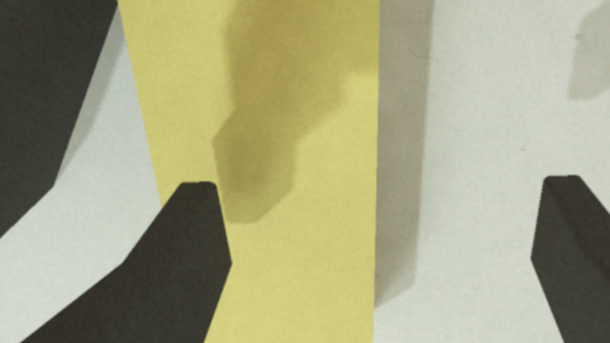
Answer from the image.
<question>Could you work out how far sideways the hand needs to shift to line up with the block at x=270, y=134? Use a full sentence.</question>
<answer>The left/right gap between the gripper fingers and the block at x=270, y=134 measures 2.5 cm to the left.</answer>
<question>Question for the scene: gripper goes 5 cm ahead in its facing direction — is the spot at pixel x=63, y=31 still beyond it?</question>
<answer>No.</answer>
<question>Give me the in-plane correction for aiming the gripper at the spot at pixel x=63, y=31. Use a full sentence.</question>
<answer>Aligning the claw with the spot at pixel x=63, y=31 in the gripper frame takes 7.2 cm to the left and 3.6 cm up.</answer>
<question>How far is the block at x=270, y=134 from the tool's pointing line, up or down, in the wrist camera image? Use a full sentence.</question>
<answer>Viewed through the wrist-mounted camera, the block at x=270, y=134 is displaced vertically from the gripper's boresight by 1.6 cm up.</answer>
